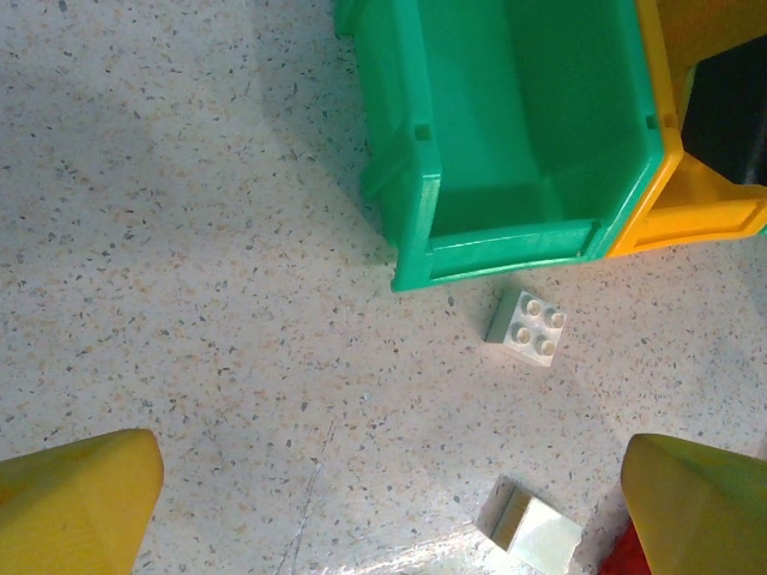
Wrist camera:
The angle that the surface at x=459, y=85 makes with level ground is 0°.
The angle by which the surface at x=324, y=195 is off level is 0°.
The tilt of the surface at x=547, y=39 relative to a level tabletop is 90°.
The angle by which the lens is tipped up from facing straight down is 18°.
